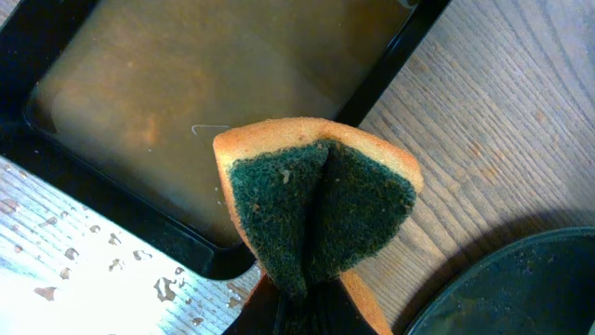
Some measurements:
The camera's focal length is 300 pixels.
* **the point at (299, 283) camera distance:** 7.1 cm
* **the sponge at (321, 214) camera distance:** 7.3 cm
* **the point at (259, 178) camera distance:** 6.5 cm
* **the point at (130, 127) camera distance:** 20.6 cm
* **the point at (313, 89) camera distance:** 22.2 cm
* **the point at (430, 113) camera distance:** 24.4 cm
